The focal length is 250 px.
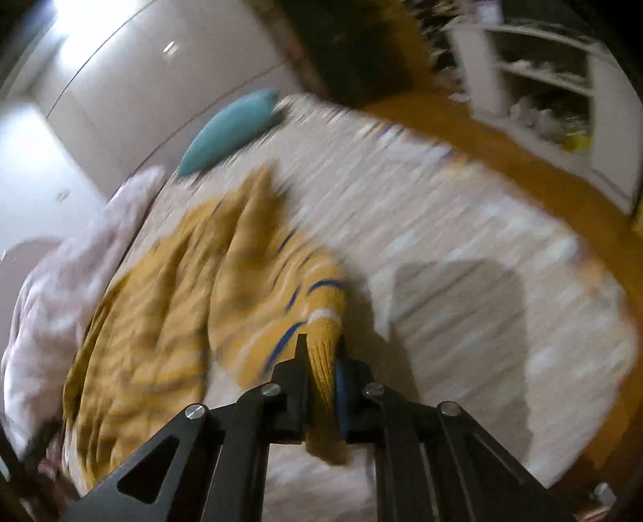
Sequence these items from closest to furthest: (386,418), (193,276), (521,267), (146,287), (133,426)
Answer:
(386,418)
(521,267)
(133,426)
(193,276)
(146,287)

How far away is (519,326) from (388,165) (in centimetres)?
21.9

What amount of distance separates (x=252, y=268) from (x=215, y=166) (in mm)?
656

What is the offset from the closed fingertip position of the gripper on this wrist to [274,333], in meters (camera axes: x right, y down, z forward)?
(-0.029, 0.002, 0.033)

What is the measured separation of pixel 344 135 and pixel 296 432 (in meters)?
0.421

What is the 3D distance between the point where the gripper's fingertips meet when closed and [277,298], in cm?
7.3

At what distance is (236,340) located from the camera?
0.179 metres

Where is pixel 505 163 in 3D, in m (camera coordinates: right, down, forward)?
(0.926, -0.557, 0.852)

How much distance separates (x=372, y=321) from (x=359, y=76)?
332.1 centimetres

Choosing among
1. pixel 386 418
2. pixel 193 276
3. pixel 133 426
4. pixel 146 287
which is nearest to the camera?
pixel 386 418

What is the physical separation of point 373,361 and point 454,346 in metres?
0.051

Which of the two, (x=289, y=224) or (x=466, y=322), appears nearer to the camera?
(x=466, y=322)

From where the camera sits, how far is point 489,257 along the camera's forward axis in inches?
5.62

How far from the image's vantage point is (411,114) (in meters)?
1.535

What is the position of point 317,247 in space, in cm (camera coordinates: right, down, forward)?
(0.1, -2.7, 22.5)

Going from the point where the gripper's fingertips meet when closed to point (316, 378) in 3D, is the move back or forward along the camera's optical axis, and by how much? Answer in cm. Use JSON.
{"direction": "back", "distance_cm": 3.8}

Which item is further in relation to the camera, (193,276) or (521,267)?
(193,276)

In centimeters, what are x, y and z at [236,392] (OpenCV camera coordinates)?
(-6.3, 9.1, 17.2)

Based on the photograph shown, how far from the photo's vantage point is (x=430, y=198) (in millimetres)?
200

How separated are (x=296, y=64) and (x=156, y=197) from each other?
6.709ft

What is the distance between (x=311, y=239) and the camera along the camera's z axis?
0.236 meters

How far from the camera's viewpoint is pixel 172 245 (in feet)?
1.293

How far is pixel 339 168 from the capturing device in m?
0.299

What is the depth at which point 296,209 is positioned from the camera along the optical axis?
11.07 inches

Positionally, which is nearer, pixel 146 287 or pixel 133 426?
pixel 133 426

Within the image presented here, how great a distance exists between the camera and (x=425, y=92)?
1756mm

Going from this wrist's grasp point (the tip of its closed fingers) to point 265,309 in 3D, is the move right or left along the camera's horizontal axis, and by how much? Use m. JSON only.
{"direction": "left", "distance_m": 0.041}
